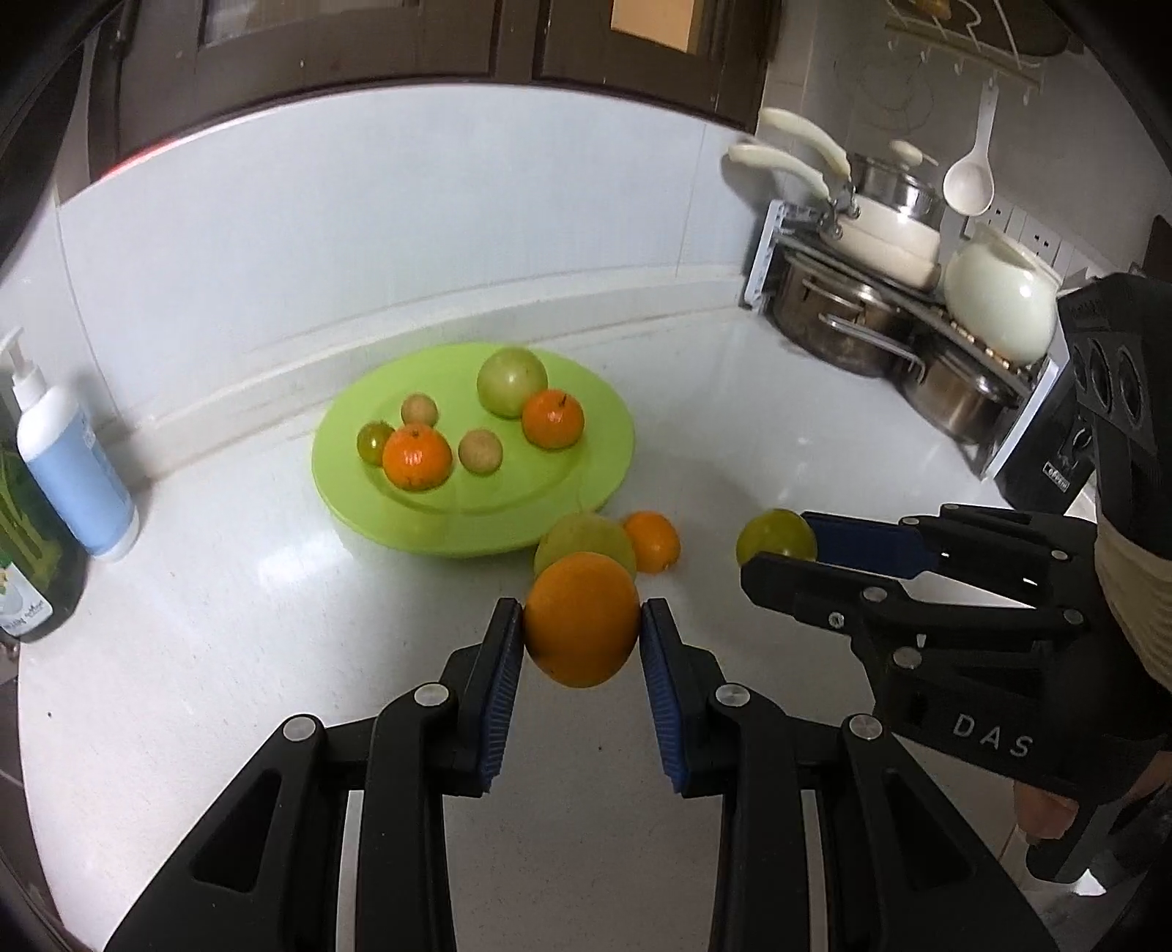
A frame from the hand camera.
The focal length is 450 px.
Comparing the big yellow-green fruit located at [779, 530] and the plate, the smaller distance from the camera belongs to the big yellow-green fruit.
The orange located at [579, 619] is roughly 0.029 meters across.
